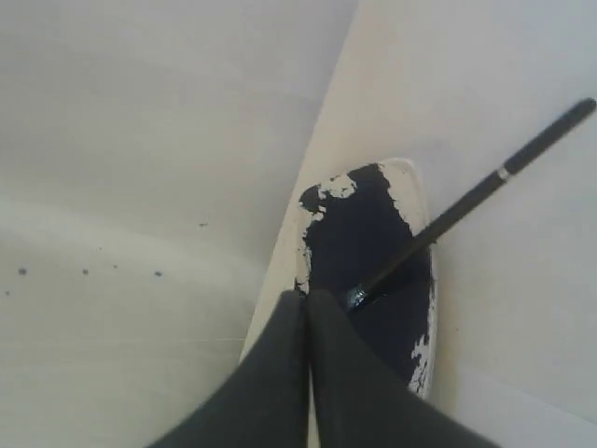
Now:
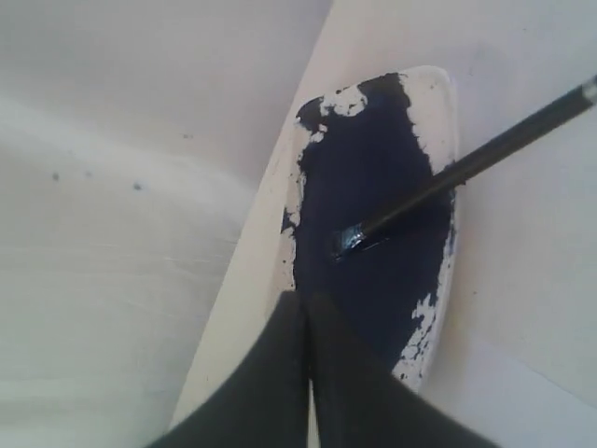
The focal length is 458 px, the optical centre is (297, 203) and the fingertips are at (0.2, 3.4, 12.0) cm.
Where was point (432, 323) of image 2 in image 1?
[427, 359]
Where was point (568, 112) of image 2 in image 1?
[494, 186]
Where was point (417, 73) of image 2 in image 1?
[391, 163]
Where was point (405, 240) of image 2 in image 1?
[398, 293]
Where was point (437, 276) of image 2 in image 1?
[426, 319]
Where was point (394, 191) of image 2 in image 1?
[385, 254]
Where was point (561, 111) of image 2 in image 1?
[490, 184]
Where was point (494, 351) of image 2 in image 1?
[478, 374]
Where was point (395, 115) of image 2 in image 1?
[379, 194]
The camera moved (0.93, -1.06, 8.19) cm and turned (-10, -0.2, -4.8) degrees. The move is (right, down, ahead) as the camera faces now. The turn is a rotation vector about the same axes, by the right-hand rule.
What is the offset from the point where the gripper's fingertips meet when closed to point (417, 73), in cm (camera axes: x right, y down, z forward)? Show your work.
Match in image 1: (391, 163)
Lens distortion: small, but the shift is too small to rely on once the turn is undone
Estimated depth ≈ 31.8 cm
Right of the camera = (x - centre x) × depth / focal length = (417 - 297) × 31.8 / 458 = 8.3 cm
Down from the camera = (y - centre y) × depth / focal length = (73 - 203) × 31.8 / 458 = -9.0 cm
From the fingertips = (right, down, depth) - fingertips = (8.3, -9.0, 31.8) - (0.2, 3.4, 12.0) = (8.1, -12.4, 19.8) cm
Would closing now pinch that exact spot? no
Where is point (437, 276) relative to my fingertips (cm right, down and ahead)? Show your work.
Match in image 1: (426, 319)
Lens distortion: small
Corrected for the turn = (426, 319) rotated by (10, 0.2, 4.8) degrees = (417, 247)
Shift in y = 247 - 276 = -29 px
Pixels from centre = 247 - 203 = 44 px
Depth = (focal length × move down - pixels from centre × move ahead) / shift = (458 × (-1.06) - 44 × 8.19) / (-29) = (-485.48 - 360.36) / (-29) = -845.84 / (-29) = 29.2 cm
Right of the camera = (x - centre x) × depth / focal length = (437 - 297) × 29.2 / 458 = 8.9 cm
Down from the camera = (y - centre y) × depth / focal length = (276 - 203) × 29.2 / 458 = 4.7 cm
From the fingertips = (right, down, depth) - fingertips = (8.9, 4.7, 29.2) - (0.2, 3.4, 12.0) = (8.7, 1.3, 17.2) cm
Would closing now pinch that exact spot? no
